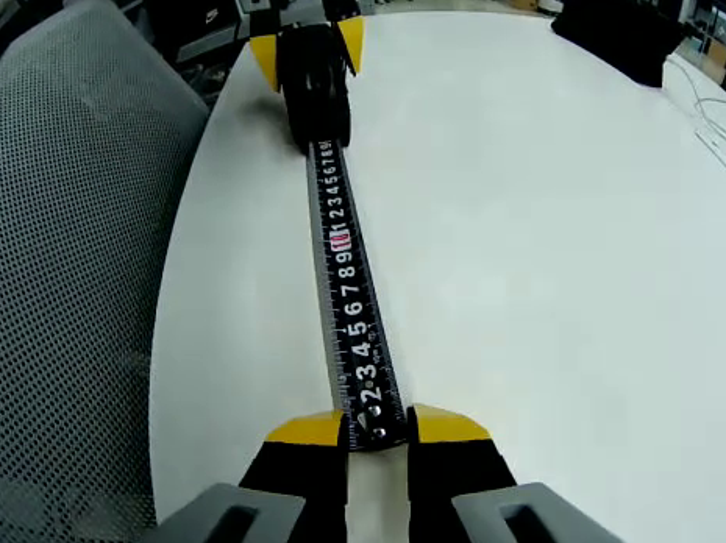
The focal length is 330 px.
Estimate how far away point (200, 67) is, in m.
1.26
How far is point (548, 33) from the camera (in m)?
0.43
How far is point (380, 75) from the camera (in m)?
0.31
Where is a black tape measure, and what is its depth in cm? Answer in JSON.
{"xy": [358, 351], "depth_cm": 13.8}
